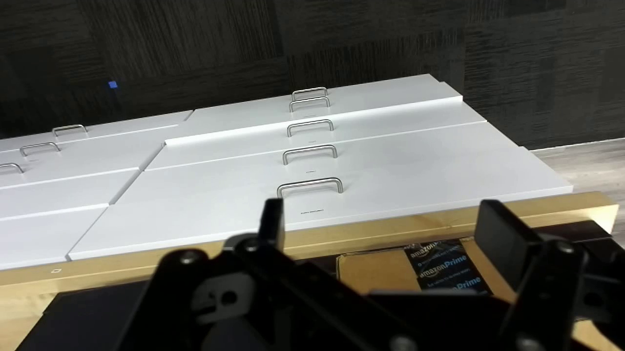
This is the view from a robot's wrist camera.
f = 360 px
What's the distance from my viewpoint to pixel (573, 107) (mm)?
Maybe 1389 millimeters.
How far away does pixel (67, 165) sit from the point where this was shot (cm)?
Around 91.4 centimeters.
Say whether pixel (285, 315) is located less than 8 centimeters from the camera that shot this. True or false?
false
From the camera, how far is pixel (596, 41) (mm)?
The camera is 1257 millimeters from pixel (596, 41).
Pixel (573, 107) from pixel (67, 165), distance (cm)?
About 171.6 centimeters apart.
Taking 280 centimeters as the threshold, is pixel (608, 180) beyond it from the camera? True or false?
false
